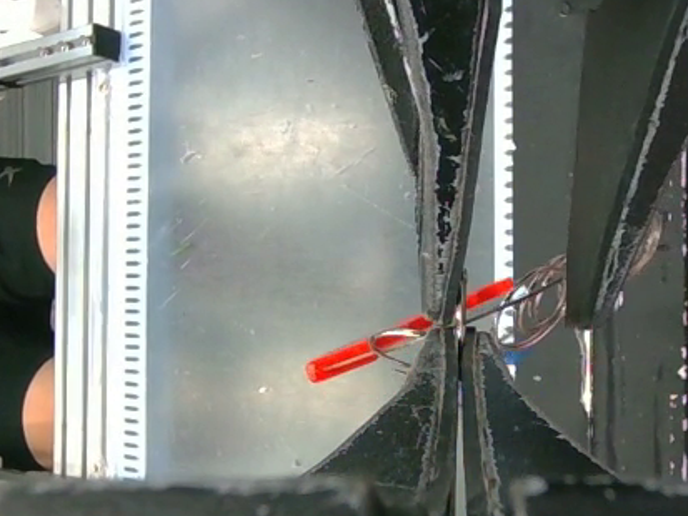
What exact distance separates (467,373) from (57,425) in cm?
71.1

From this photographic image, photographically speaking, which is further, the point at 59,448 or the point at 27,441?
the point at 27,441

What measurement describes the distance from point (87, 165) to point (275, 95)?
0.231 m

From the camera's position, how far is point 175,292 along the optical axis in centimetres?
65.9

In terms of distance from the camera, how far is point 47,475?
2.540 feet

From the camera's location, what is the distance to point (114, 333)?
27.74 inches

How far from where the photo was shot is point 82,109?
736mm

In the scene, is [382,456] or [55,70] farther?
[55,70]

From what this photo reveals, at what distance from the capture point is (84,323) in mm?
730

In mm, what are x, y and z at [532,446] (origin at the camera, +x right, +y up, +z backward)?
(23, -23, -84)

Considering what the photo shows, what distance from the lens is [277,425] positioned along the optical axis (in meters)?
0.590

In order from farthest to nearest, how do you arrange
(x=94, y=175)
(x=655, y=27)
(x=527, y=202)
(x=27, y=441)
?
(x=27, y=441), (x=94, y=175), (x=527, y=202), (x=655, y=27)

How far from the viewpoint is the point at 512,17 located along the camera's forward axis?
1.560ft

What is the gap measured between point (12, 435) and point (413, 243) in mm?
568

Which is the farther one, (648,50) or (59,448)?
(59,448)

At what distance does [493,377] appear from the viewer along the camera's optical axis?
4.45 inches

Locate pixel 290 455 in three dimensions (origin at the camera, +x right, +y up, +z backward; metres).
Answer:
(-0.039, -0.156, -0.582)

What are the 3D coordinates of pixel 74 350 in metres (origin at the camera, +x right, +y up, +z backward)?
(-0.252, -0.088, -0.737)

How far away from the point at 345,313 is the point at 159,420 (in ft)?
0.731

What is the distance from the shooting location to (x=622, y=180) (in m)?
0.118

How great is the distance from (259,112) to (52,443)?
0.395 m

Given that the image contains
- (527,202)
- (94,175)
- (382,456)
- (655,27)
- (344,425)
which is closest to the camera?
(382,456)

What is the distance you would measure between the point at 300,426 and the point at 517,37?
1.100 feet
